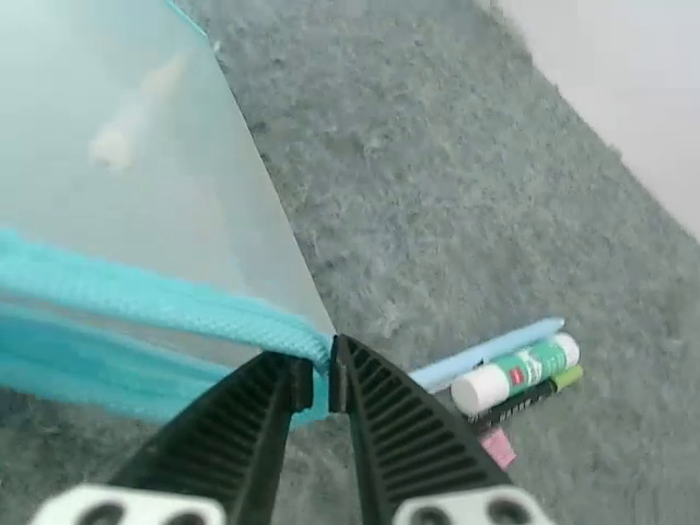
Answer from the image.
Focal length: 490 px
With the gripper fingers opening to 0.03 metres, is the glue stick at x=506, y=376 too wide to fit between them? no
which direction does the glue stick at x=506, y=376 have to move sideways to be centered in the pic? left
